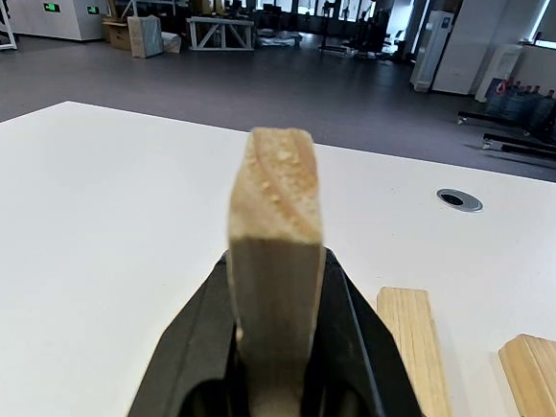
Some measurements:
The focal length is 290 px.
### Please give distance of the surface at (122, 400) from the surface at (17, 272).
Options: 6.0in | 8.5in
6.0in

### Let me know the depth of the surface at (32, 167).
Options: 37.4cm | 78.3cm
37.4cm

